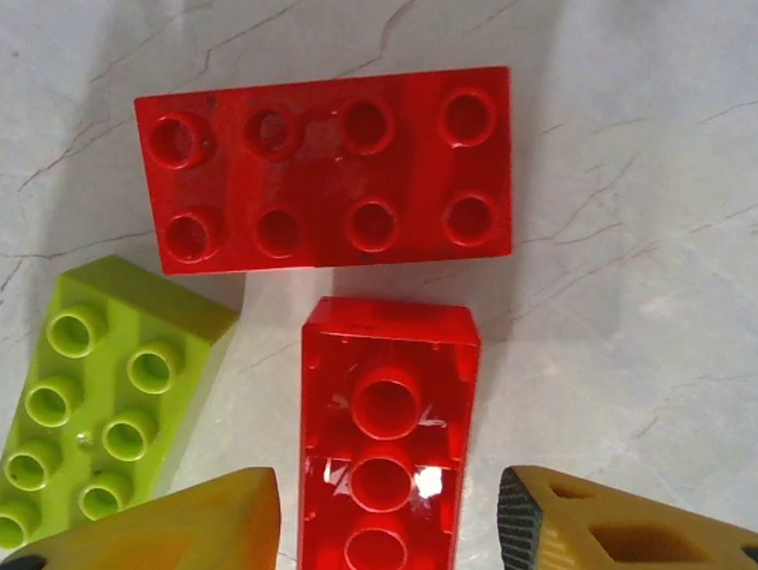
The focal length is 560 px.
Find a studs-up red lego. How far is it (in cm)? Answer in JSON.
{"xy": [324, 165], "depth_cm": 9.2}
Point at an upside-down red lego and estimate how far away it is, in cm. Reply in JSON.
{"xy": [385, 463], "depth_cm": 10.7}
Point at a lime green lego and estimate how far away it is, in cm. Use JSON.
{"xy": [99, 399], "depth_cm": 10.8}
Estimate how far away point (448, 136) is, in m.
0.088
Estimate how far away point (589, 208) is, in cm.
11.2
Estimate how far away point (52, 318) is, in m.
0.100
